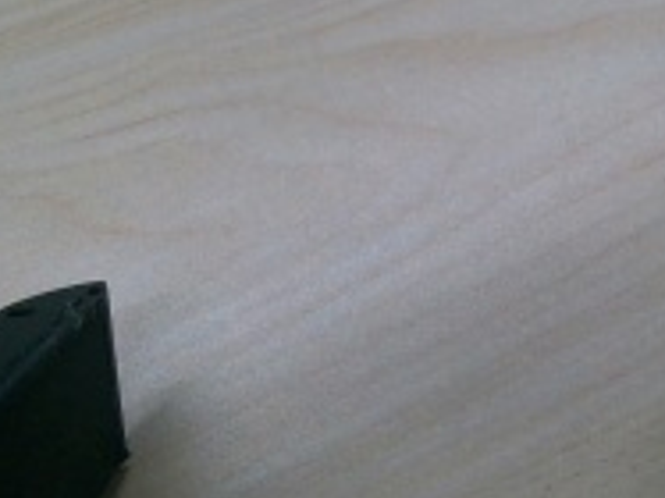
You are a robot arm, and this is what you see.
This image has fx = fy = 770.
Estimate the true distance between pixel (x=375, y=62) and pixel (x=481, y=80).
1.8 centimeters

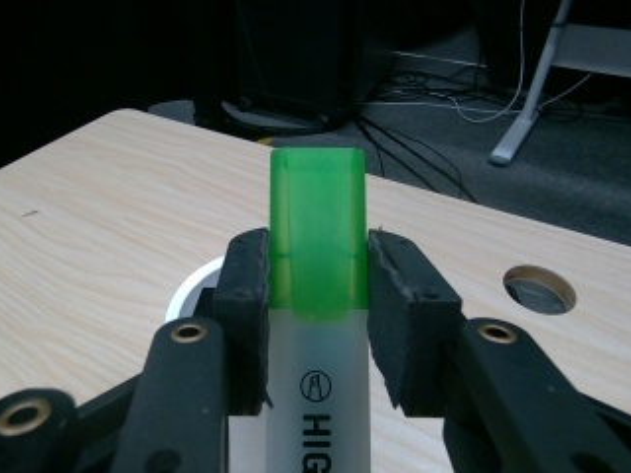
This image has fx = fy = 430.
Estimate the true distance between pixel (x=436, y=405) and pixel (x=290, y=142).
175.7 centimeters

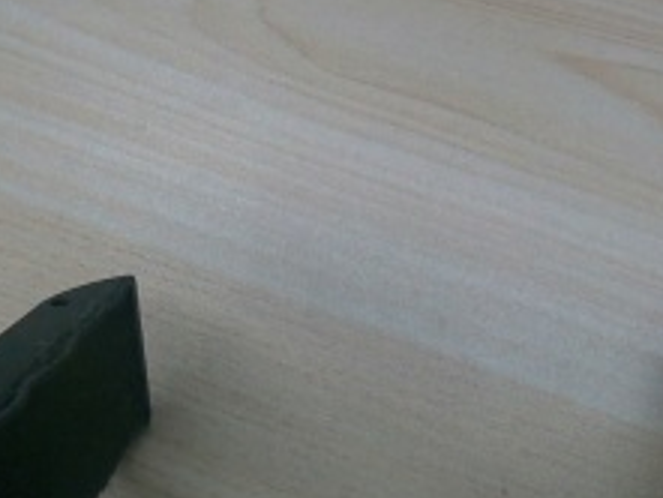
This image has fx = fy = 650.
Estimate the true distance between pixel (x=238, y=256) and pixel (x=376, y=166).
3.1 centimeters

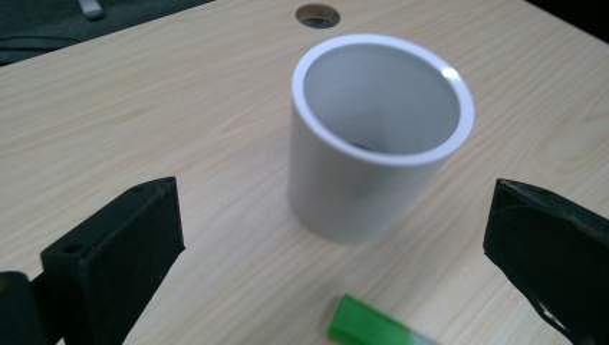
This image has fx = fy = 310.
Estimate the true distance between pixel (x=451, y=232) and pixel (x=356, y=193).
10.6 centimeters

